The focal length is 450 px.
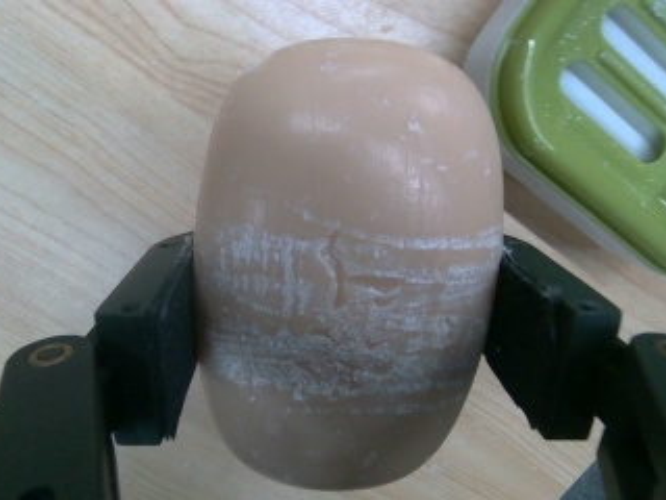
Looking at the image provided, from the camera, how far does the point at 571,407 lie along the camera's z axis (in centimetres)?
7.4

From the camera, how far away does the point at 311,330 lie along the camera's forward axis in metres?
0.076

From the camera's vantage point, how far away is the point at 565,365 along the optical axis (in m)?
0.072

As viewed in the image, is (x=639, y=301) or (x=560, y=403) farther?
(x=639, y=301)

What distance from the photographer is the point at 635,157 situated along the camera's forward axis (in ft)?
0.466

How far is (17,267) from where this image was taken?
0.441ft

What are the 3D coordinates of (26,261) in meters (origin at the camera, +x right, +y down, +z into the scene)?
(-0.095, 0.004, 0.134)

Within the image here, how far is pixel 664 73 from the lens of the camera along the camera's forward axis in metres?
0.137

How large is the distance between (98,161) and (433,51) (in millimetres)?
103

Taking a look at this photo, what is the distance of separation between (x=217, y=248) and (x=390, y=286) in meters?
0.030

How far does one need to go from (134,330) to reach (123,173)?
0.081 m

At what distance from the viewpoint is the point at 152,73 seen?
12.5 centimetres

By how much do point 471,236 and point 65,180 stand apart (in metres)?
0.116

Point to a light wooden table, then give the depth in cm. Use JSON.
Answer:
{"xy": [17, 134], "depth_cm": 12.4}

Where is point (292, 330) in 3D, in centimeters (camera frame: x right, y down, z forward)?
(-0.7, 1.3, 7.6)

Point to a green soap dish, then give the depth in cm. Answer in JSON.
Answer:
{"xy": [639, 134], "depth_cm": 14.1}

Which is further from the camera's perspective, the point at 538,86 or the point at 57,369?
the point at 538,86

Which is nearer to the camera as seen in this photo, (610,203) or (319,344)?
(319,344)

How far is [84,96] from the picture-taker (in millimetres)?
124
